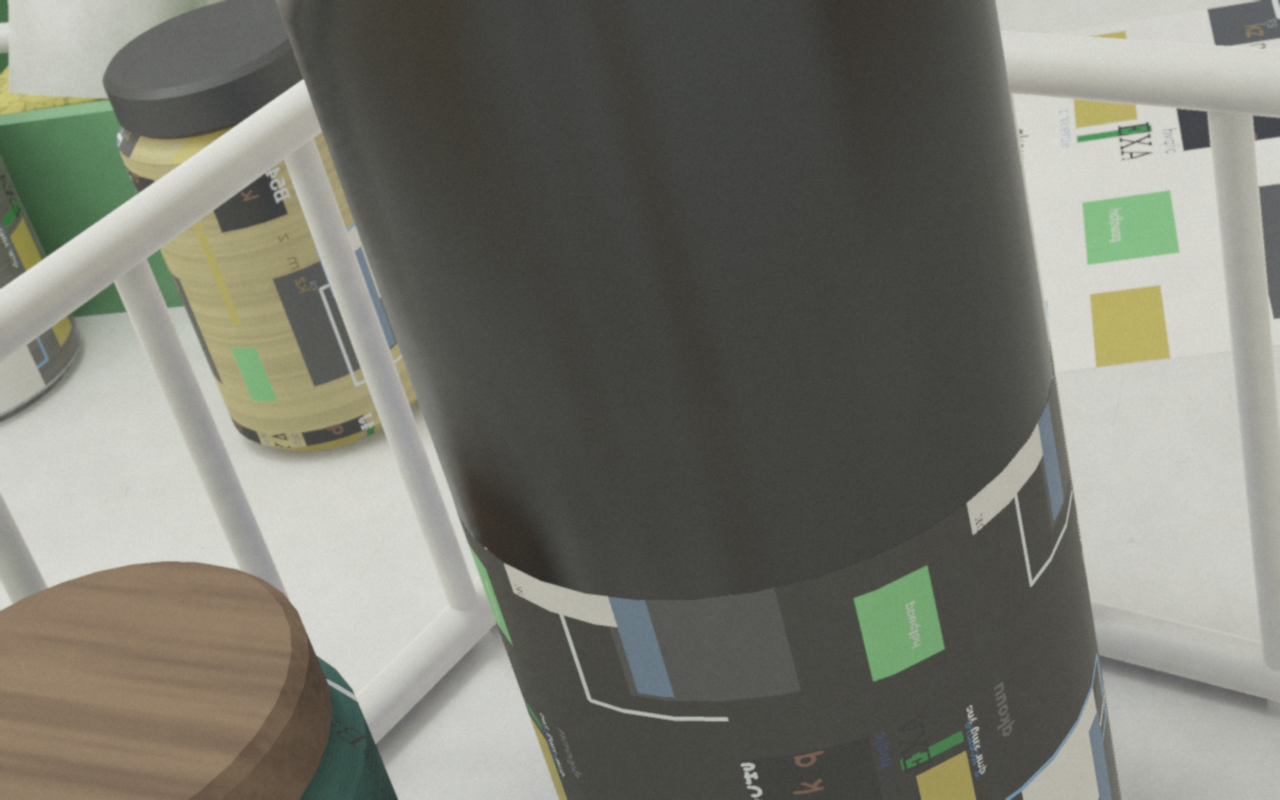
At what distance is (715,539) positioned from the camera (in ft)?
0.86

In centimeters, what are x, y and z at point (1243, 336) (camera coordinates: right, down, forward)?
(11.2, -1.2, 39.0)

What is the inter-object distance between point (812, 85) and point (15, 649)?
0.17 meters

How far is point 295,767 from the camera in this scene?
0.30 m

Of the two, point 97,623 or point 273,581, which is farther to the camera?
point 273,581

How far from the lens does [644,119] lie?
230mm

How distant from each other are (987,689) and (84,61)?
0.51 metres

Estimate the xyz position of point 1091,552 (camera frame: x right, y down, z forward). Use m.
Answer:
(0.107, 0.036, 0.498)

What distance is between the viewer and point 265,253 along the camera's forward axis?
576 mm

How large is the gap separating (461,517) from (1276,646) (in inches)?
8.26

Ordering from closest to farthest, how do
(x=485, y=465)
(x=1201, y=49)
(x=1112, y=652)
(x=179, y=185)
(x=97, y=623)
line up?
(x=485, y=465) < (x=97, y=623) < (x=1201, y=49) < (x=179, y=185) < (x=1112, y=652)

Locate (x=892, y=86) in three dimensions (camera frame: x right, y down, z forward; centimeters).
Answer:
(2.9, -3.6, 23.9)

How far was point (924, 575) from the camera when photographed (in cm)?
27.1

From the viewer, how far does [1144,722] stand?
0.45m

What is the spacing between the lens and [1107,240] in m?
0.61

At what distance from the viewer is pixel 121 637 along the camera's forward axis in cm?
32.2

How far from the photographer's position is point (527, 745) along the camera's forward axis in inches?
19.25

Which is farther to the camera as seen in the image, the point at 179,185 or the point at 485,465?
the point at 179,185

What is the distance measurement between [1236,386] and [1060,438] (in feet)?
0.39

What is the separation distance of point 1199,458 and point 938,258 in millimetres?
285

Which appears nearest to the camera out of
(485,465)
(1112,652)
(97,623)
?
(485,465)

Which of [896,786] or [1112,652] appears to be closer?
[896,786]

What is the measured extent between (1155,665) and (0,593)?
325 mm
